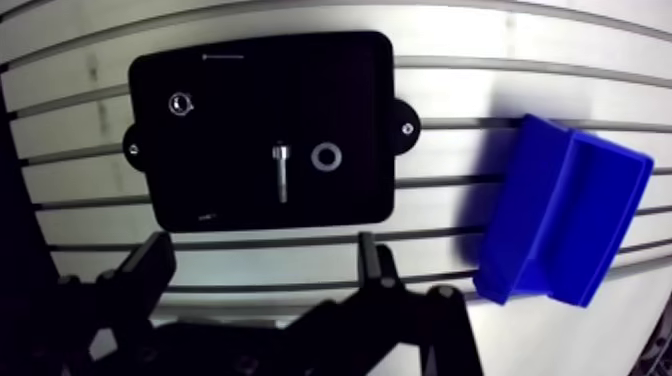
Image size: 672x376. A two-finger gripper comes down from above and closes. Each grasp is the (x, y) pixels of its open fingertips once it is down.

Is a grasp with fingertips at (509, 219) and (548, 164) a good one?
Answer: No

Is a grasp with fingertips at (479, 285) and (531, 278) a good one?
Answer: No

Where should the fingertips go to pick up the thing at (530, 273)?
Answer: [[578, 163], [601, 105]]

